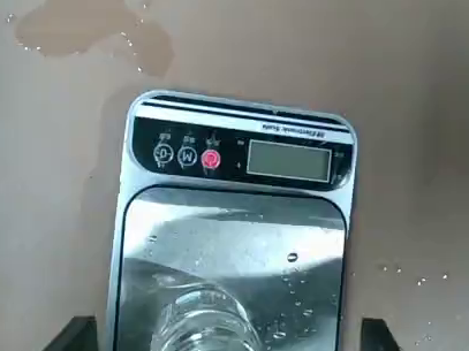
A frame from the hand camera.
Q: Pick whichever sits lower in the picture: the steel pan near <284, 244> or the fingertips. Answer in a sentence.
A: The fingertips are lower in the picture.
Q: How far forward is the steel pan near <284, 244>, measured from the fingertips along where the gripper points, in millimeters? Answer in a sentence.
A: For the fingertips to be even with the steel pan near <284, 244>, the arm must advance 117 millimeters.
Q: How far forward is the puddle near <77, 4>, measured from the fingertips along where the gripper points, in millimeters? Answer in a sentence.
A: For the fingertips to be even with the puddle near <77, 4>, the arm must advance 142 millimeters.
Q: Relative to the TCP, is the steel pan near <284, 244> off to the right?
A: Yes
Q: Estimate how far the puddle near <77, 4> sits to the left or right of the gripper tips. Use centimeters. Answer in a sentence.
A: The horizontal offset in the image from the tool tip to the puddle near <77, 4> is 10.6 centimeters to the left.
